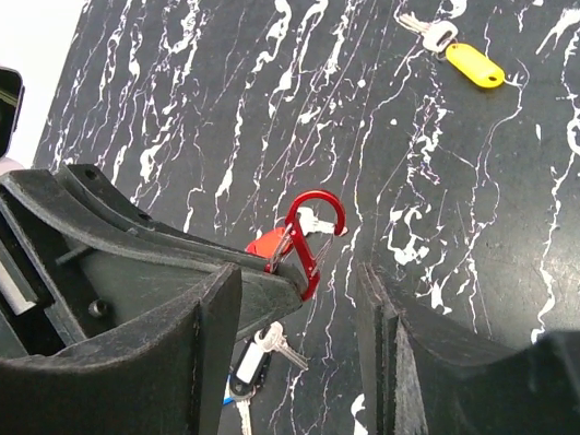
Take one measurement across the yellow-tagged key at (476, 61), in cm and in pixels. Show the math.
True size ≈ 2.0 cm
Edge pixels: (466, 75), (483, 54)
Size in the image = √((483 − 466)² + (75 − 54)²) = 27 px
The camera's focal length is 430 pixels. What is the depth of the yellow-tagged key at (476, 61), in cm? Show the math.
Distance = focal length × true size / size in the image = 430 × 2.0 / 27 = 31.9 cm
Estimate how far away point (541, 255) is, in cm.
26.0
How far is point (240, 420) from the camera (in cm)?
34.3
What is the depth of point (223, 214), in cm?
39.9
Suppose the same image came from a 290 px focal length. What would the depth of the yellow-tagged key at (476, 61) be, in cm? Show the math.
Distance = focal length × true size / size in the image = 290 × 2.0 / 27 = 21.5 cm
